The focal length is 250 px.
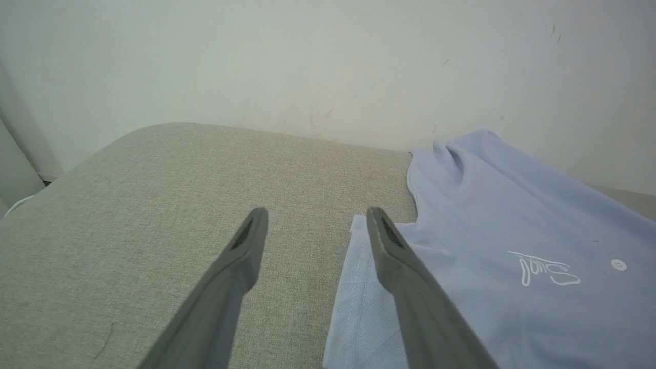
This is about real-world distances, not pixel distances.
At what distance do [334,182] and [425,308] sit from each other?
0.241 metres

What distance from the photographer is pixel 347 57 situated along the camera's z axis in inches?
18.55

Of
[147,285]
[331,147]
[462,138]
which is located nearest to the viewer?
[147,285]

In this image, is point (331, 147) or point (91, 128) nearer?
point (331, 147)

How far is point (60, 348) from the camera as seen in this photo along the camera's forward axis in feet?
0.479

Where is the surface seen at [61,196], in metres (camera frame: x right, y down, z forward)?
(-0.280, 0.018, 0.256)

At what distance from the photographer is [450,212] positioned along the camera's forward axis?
270 millimetres

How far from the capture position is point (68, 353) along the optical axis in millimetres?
144

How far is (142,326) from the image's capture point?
160 millimetres

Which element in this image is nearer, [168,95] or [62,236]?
[62,236]

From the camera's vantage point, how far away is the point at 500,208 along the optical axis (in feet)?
0.944

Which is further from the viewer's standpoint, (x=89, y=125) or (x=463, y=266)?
(x=89, y=125)

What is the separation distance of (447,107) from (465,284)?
0.408 metres

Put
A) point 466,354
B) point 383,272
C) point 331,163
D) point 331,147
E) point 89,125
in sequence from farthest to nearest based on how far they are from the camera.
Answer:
point 89,125 > point 331,147 > point 331,163 > point 383,272 > point 466,354

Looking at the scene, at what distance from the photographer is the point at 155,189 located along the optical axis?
26.5 centimetres

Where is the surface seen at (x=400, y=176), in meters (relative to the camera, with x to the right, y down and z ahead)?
(0.096, -0.003, 0.328)

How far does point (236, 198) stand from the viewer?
0.260 m

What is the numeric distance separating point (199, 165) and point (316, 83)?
0.976ft

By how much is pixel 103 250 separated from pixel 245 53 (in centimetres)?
41.4

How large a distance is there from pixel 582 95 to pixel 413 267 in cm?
64.0

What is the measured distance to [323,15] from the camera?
434mm

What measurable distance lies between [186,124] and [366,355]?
16.93 inches

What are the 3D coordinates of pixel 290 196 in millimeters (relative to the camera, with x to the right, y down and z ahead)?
(-38, 19, 270)
